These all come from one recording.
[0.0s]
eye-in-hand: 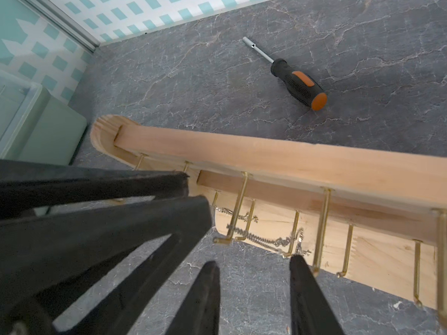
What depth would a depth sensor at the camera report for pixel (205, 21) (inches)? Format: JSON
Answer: {"value_in": 20}
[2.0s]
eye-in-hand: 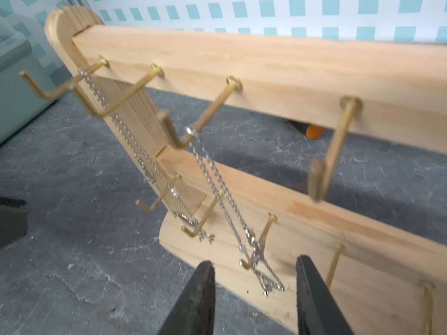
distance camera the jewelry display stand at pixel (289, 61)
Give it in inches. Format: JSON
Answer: {"value_in": 3}
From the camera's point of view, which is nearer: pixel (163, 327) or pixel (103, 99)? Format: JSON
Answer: {"value": "pixel (163, 327)"}
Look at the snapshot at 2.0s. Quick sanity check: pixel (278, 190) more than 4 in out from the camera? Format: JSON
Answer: {"value": true}
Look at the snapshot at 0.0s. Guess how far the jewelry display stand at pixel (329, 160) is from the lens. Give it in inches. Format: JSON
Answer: {"value_in": 4}
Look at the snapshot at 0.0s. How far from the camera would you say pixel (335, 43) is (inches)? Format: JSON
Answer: {"value_in": 13}
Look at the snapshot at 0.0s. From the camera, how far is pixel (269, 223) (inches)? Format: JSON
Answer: {"value_in": 11}
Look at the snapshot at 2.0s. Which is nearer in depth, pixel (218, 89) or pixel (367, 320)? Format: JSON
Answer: {"value": "pixel (218, 89)"}
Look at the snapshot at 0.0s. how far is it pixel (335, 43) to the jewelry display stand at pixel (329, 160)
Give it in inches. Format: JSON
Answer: {"value_in": 12}
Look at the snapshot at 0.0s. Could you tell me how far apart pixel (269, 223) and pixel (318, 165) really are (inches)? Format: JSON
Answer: {"value_in": 8}
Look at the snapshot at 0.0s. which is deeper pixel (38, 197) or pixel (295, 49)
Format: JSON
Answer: {"value": "pixel (295, 49)"}
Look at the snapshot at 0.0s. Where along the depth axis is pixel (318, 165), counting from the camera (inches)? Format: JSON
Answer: {"value_in": 4}
